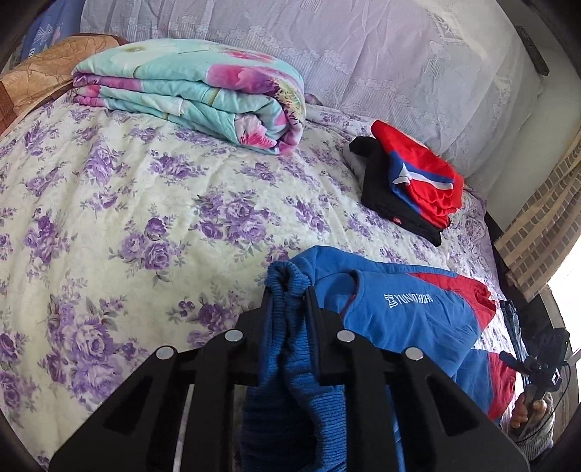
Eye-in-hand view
camera depth of the spot at pixel (187, 342) - 109mm
camera depth of the spot at pixel (424, 110) - 564mm
camera depth of the spot at pixel (243, 424) - 88mm
camera depth of the spot at pixel (401, 137) - 401mm
camera depth of the spot at pixel (310, 158) - 396mm
camera depth of the spot at pixel (303, 186) - 282mm
distance between the spot at pixel (187, 342) and the spot at pixel (303, 186) - 228mm
